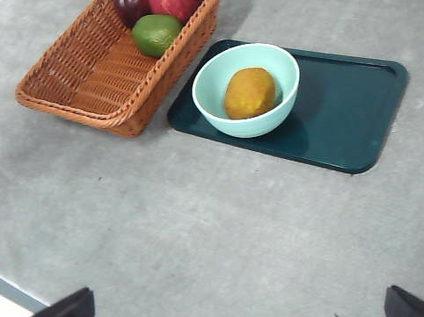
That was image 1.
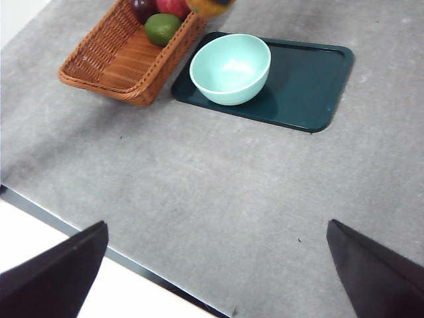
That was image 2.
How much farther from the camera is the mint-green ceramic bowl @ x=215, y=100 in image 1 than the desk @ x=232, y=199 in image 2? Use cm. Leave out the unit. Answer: 8.4
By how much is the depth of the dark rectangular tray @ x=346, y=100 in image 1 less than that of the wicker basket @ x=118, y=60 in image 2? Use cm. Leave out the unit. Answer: 11.8
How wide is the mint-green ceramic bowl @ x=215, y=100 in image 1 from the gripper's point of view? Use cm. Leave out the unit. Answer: 12.0
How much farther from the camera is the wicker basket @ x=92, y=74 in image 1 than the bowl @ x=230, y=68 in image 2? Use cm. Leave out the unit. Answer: 9.2
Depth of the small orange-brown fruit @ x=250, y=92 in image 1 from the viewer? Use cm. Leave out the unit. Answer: 44.1
